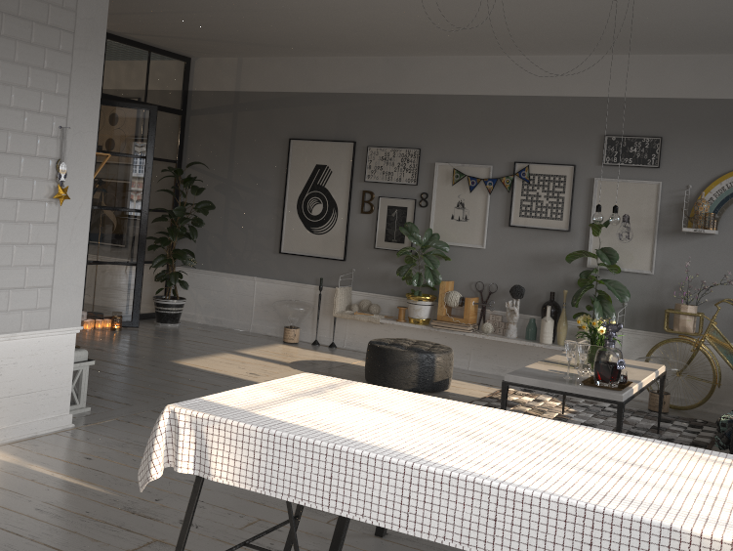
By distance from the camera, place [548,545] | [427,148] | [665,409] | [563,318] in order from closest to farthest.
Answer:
[548,545] → [665,409] → [563,318] → [427,148]

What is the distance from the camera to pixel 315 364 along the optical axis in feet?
25.8

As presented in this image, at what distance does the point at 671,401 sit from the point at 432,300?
228 cm

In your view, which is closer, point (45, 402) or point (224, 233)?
point (45, 402)

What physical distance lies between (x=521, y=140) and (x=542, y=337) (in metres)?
1.84

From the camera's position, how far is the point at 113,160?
345 inches

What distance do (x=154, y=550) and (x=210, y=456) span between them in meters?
1.19

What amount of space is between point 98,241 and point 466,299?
3780 mm

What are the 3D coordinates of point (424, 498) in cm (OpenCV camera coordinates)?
(15, 57, 225)

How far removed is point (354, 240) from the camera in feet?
29.1

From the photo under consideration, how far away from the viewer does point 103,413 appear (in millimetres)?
5546

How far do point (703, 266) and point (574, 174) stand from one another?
1.35 meters

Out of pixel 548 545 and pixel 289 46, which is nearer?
pixel 548 545

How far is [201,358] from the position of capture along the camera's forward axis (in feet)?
25.3

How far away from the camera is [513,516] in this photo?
2.14 metres

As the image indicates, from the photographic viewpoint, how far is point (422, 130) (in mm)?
8470

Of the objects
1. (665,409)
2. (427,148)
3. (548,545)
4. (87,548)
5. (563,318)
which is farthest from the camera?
(427,148)

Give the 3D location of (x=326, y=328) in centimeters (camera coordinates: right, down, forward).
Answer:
(-41, 55, 904)

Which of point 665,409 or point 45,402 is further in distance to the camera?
point 665,409

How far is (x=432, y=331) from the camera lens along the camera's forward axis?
27.8ft

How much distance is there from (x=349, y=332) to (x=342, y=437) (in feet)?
21.1

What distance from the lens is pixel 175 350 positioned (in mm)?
7978

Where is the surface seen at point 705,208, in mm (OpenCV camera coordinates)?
(2807, -554, 7105)
